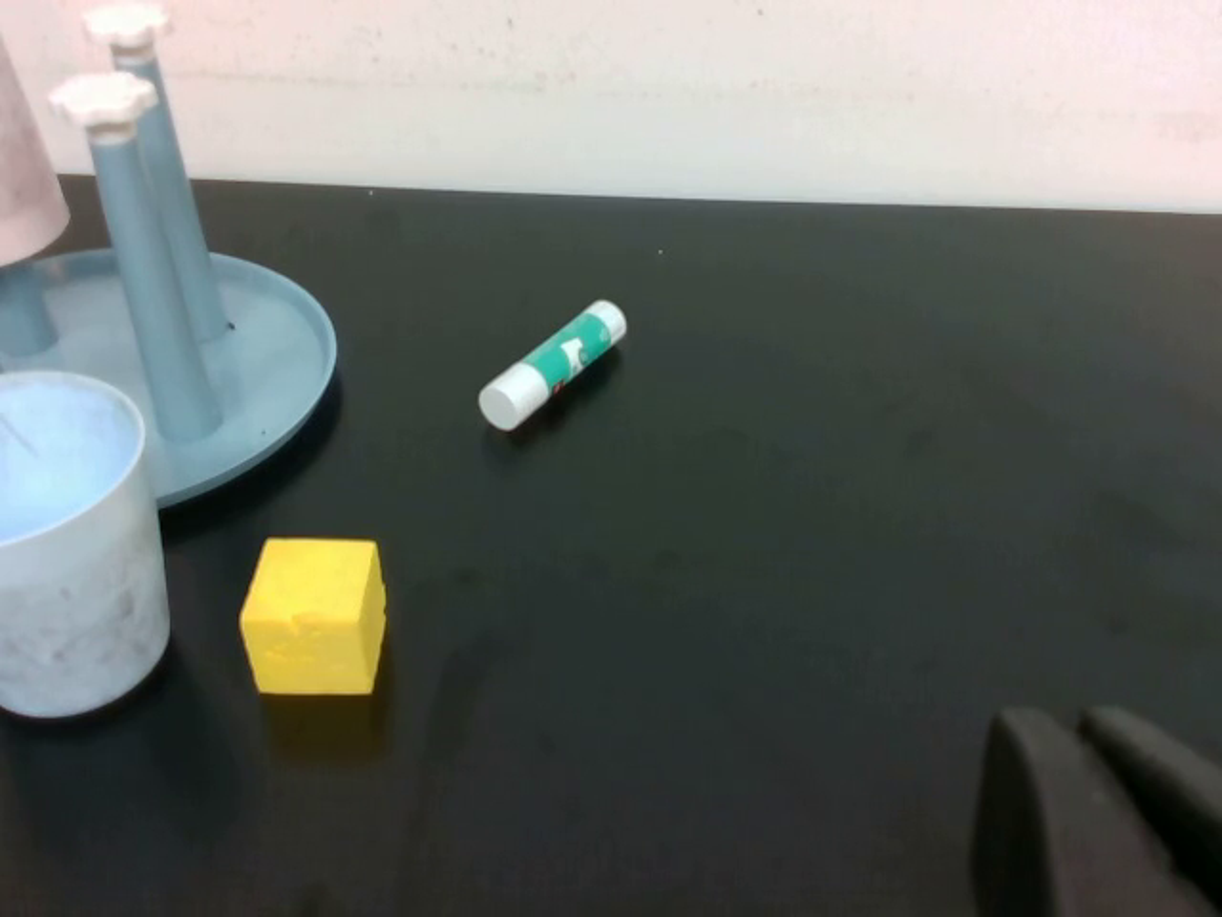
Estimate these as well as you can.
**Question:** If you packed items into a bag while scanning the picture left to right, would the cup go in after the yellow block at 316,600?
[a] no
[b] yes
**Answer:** [a]

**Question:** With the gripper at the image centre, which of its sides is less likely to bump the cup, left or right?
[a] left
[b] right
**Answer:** [b]

